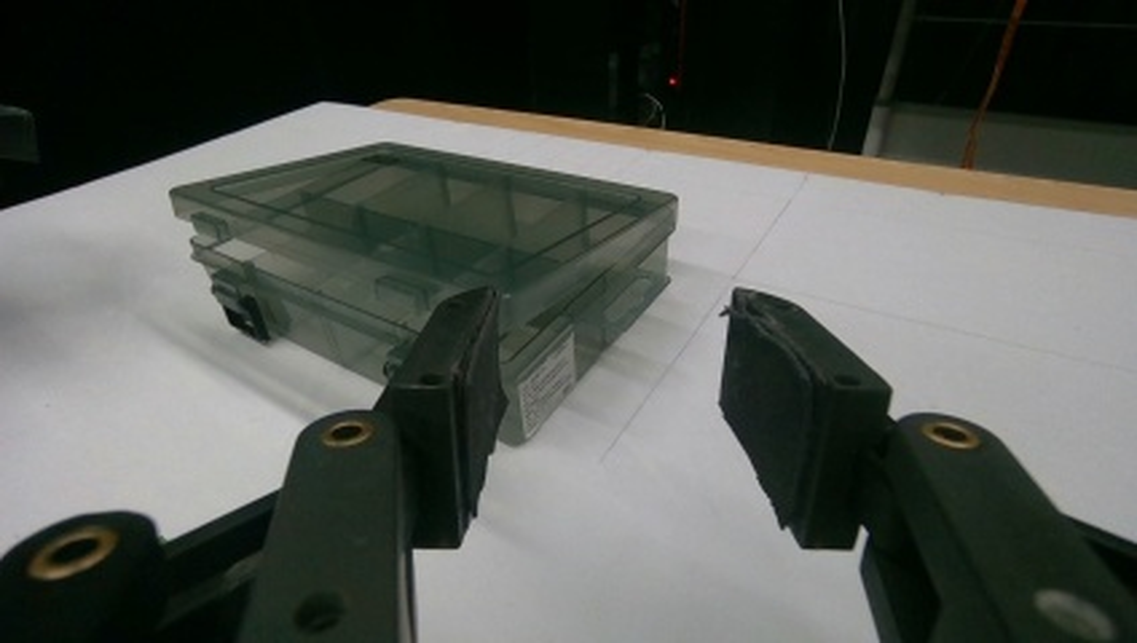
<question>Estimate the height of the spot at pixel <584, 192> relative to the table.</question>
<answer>approx. 4.3 cm</answer>
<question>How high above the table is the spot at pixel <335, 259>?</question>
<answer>approx. 6.1 cm</answer>
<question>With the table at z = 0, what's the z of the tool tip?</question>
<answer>approx. 9.0 cm</answer>
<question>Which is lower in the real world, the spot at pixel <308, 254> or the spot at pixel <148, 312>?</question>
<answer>the spot at pixel <148, 312></answer>
